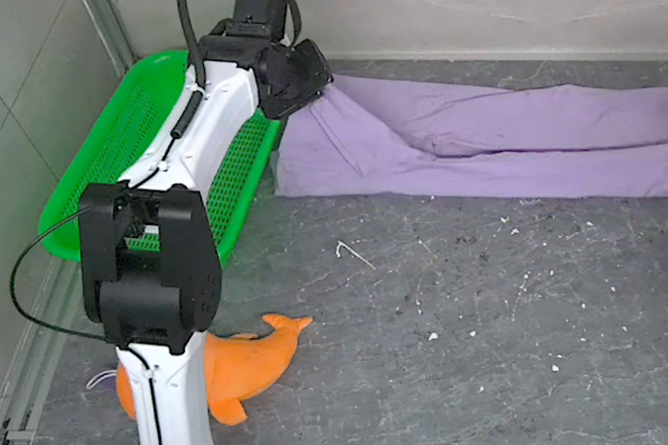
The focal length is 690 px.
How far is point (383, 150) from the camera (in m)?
1.016
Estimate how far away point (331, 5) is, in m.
1.167
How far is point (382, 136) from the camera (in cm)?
102.0
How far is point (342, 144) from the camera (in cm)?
100.9
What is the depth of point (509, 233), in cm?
101.0
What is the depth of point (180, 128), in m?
0.593
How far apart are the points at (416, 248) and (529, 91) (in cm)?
34.1
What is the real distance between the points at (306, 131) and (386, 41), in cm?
30.6
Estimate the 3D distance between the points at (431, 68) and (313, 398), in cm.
58.3
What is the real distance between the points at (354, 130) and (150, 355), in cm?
49.4
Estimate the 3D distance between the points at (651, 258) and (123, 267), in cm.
70.9
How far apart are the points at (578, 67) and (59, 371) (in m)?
0.906
